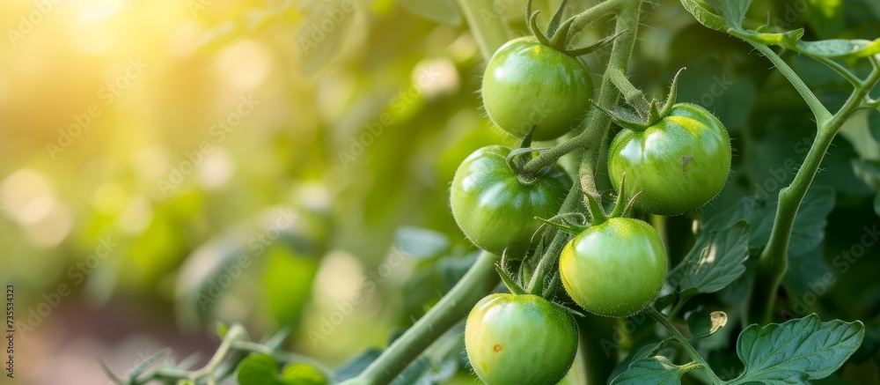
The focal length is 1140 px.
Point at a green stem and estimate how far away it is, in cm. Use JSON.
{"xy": [794, 81], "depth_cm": 56.0}
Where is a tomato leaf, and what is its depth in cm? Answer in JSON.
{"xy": [713, 260], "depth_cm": 65.4}
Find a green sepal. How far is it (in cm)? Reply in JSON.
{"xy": [622, 119], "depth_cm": 55.7}
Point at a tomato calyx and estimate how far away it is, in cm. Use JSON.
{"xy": [594, 212], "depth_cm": 54.2}
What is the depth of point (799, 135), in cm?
83.0
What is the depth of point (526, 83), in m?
0.604
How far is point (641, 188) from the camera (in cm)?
56.1
